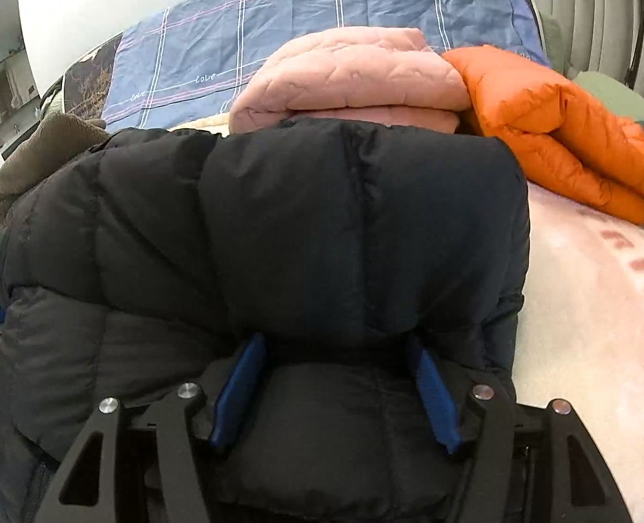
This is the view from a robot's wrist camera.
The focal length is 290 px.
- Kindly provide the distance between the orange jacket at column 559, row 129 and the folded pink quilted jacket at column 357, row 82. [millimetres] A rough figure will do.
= 161
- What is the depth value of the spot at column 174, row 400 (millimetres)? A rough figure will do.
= 66
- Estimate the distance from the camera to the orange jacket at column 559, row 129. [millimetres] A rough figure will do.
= 138
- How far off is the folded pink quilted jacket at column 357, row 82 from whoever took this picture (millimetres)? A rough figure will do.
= 199
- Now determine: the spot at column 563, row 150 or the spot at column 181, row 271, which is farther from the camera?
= spot at column 563, row 150
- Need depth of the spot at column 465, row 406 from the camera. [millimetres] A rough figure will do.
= 64
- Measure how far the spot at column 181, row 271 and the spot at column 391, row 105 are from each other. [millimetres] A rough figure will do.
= 209
